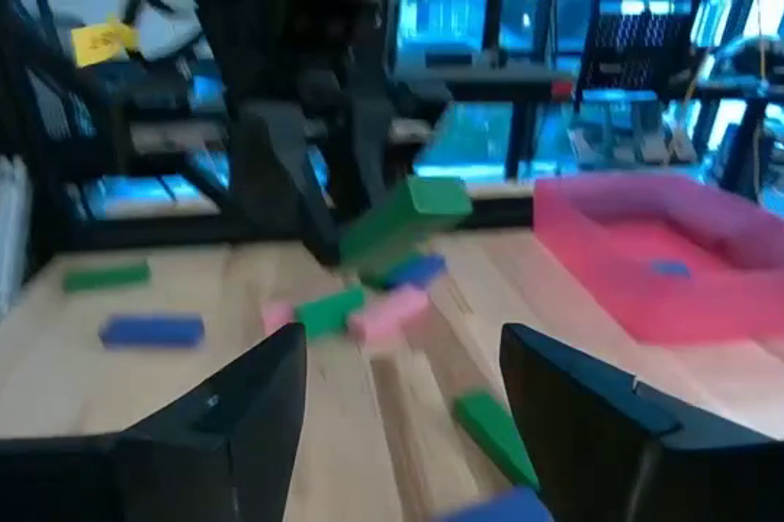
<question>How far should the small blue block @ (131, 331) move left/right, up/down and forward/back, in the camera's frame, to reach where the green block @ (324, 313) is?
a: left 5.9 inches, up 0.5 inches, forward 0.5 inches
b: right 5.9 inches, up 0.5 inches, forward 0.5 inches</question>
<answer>b</answer>
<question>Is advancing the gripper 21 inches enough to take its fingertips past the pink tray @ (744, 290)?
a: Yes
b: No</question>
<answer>a</answer>
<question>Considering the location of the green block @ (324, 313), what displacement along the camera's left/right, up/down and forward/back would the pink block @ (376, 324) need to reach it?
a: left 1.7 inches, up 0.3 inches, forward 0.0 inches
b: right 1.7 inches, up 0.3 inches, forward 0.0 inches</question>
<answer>a</answer>
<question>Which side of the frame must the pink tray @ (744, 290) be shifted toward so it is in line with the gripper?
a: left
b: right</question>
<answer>a</answer>
